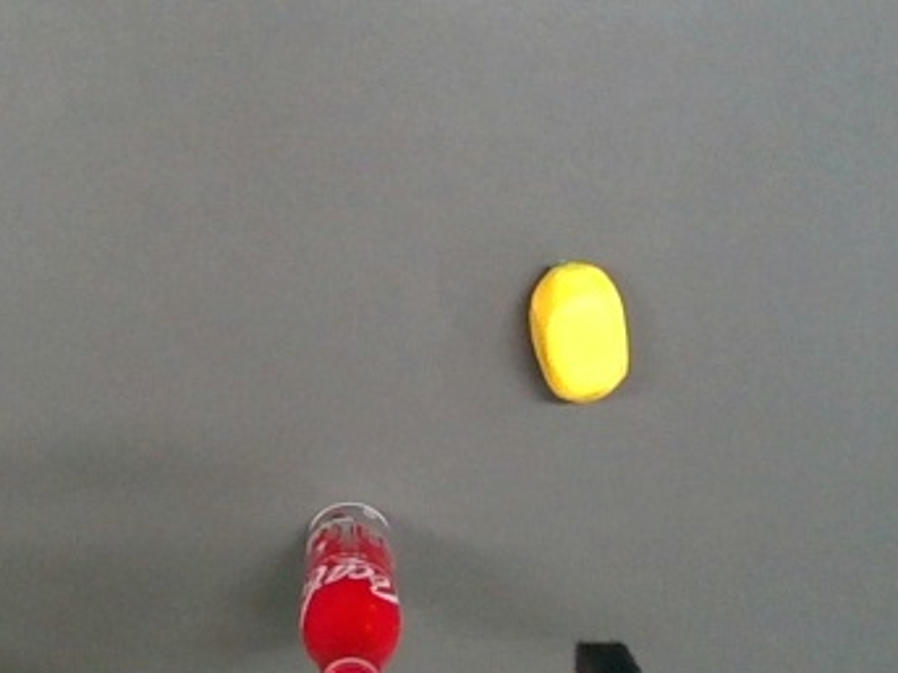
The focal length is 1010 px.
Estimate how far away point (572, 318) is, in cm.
56.8
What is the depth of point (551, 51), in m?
0.58
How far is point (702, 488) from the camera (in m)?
0.63
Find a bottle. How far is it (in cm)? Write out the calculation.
Pixel: (349, 608)
Edge pixels: (302, 619), (399, 619)
Size in pixels = 399 - 302 = 97 px
True size: about 4.8 cm
Distance from the camera = focal length * true size / size in pixels = 1010 * 4.8 / 97 = 50.0 cm
